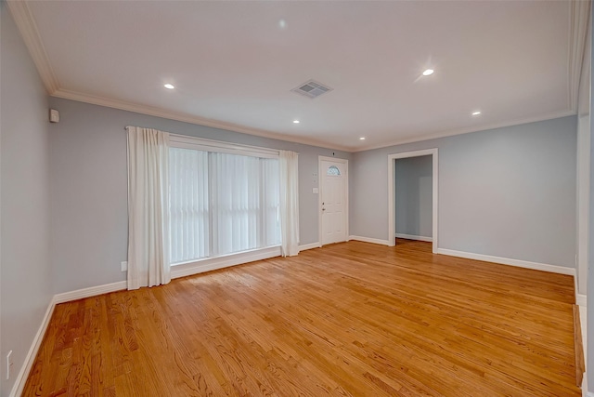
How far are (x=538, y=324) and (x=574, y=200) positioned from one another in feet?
8.54

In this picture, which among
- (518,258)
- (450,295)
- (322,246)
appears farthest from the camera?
(322,246)

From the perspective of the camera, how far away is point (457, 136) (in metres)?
4.81

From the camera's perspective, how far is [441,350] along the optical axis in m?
1.96

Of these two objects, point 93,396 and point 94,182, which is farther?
point 94,182

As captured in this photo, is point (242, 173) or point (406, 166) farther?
point (406, 166)

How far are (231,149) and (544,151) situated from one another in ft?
17.3

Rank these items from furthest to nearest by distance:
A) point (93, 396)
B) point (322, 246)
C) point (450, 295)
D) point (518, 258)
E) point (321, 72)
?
1. point (322, 246)
2. point (518, 258)
3. point (450, 295)
4. point (321, 72)
5. point (93, 396)

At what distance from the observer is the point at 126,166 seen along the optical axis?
332 centimetres

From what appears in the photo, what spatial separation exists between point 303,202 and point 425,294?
3.19 metres

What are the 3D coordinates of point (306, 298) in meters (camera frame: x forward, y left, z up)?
(2.99, -0.12, -1.27)

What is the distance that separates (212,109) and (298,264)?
3039 mm

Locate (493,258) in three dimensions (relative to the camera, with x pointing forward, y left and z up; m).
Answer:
(4.41, -3.65, -1.11)

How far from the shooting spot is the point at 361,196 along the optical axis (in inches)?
259

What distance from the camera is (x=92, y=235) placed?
3.07 meters

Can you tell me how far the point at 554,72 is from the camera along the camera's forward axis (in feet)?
8.18

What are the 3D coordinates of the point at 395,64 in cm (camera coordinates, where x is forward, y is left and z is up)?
(232, -97, 131)

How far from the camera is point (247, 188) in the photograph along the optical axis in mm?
4656

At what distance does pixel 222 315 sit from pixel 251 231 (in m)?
2.23

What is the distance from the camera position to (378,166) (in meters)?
6.16

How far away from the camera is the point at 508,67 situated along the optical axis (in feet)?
7.84

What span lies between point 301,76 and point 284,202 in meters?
2.90

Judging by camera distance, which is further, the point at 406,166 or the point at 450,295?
the point at 406,166
